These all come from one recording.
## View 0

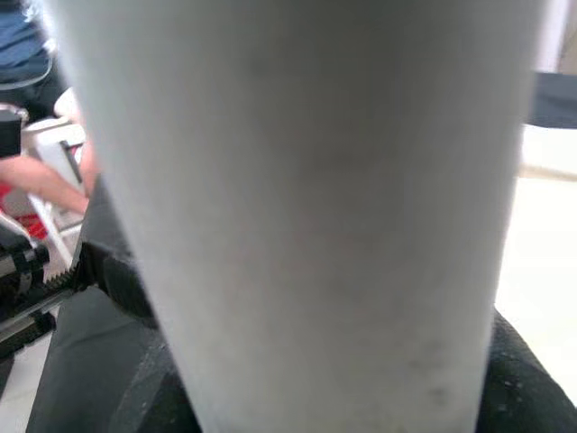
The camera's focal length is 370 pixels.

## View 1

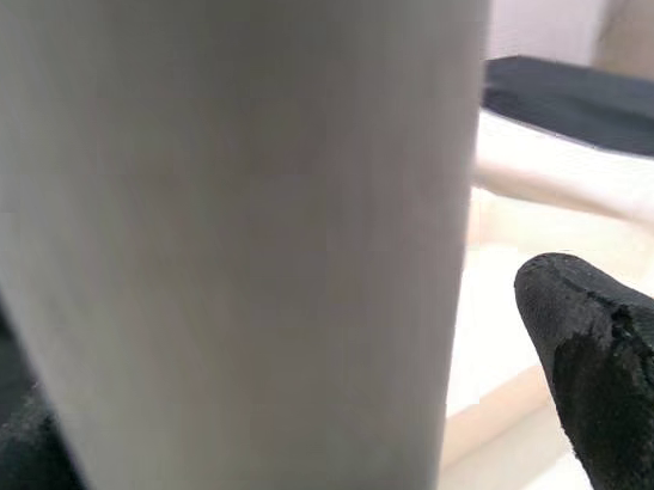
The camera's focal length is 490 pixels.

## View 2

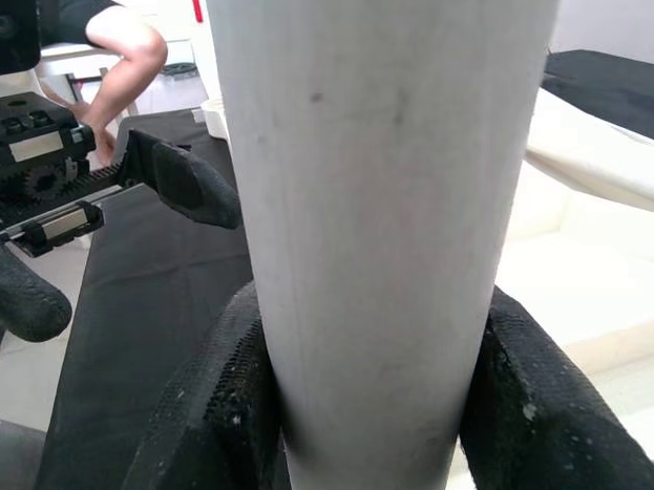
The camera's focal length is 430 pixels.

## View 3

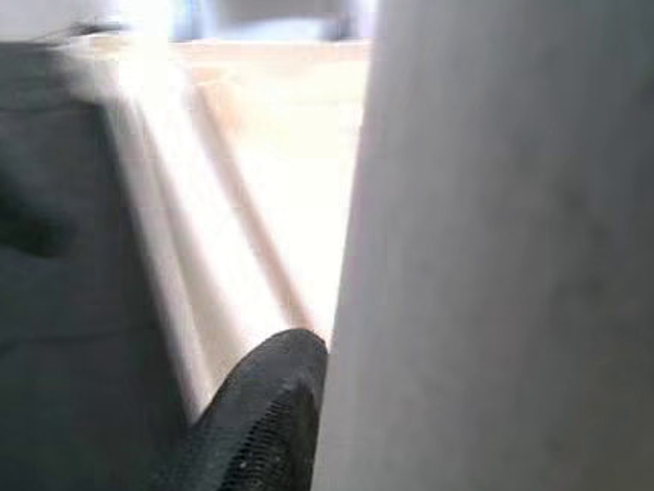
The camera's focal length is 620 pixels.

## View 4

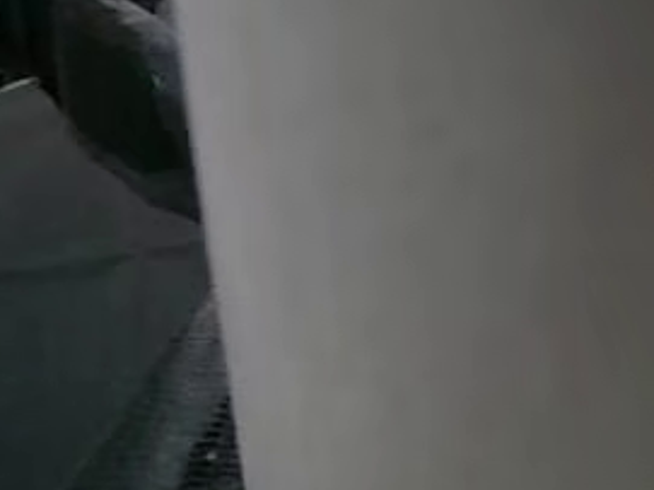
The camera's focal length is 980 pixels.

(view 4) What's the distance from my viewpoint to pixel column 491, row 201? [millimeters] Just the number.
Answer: 47
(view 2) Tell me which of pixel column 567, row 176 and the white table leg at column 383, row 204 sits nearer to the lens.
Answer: white table leg at column 383, row 204
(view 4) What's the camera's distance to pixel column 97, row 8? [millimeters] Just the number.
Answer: 145
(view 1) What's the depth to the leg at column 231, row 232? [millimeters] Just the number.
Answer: 45
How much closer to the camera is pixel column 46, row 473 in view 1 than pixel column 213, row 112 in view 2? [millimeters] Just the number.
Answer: 479
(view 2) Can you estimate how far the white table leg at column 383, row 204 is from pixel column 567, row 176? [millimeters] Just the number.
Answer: 378
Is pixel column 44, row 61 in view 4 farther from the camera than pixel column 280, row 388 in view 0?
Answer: yes
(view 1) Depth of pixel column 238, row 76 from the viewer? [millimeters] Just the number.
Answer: 38
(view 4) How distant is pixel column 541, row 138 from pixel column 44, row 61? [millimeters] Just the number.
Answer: 134
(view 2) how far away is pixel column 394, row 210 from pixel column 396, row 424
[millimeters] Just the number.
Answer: 33
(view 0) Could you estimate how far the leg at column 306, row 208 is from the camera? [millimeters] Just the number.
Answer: 43
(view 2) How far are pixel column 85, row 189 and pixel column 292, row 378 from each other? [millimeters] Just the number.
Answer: 176
